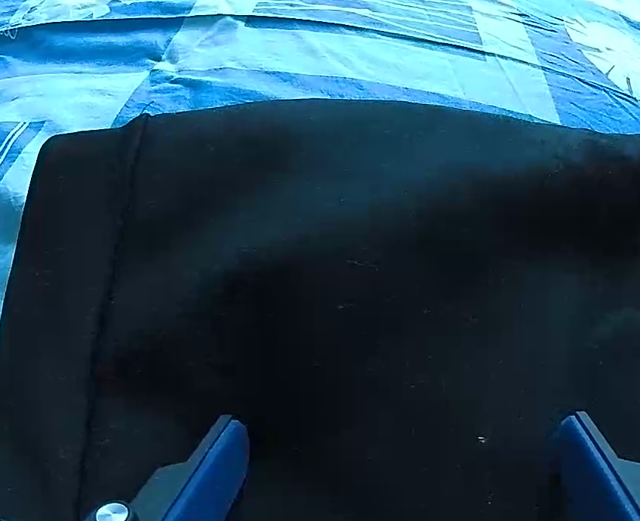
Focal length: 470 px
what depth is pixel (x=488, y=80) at 23.6cm.
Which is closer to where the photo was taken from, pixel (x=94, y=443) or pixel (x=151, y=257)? Pixel (x=94, y=443).
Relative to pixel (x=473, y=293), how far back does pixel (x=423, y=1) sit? 14.5cm.
